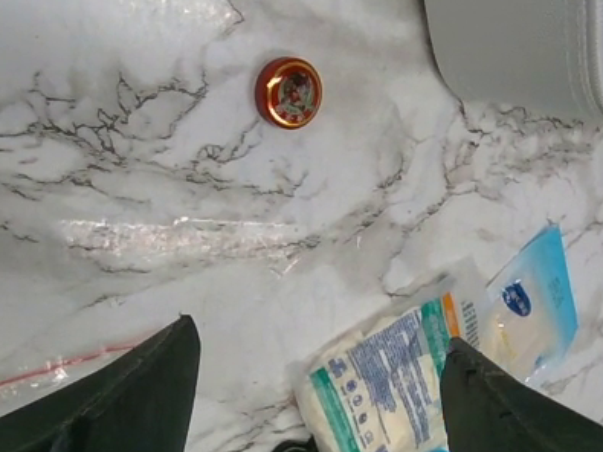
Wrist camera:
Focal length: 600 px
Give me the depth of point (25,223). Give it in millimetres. Point (25,223) is at a depth of 196 millimetres.
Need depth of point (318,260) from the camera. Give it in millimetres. In this image, the depth of point (318,260) is roughly 265 millimetres.
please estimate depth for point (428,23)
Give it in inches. From the lens, point (428,23) is about 10.2 inches away.
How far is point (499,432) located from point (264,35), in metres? The actual distance between point (499,432) and point (264,35) is close to 0.171 metres.
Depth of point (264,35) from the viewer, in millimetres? The camera is separated from point (264,35) by 222 millimetres.
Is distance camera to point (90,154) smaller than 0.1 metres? No.
